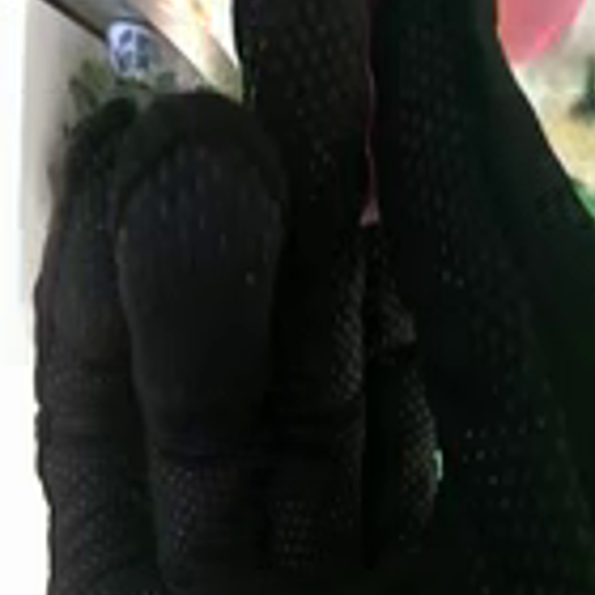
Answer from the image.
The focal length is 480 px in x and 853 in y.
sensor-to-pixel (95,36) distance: 2.78 m
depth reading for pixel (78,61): 2.69 m
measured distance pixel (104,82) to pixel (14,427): 1.25 m
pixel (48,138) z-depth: 2.63 m
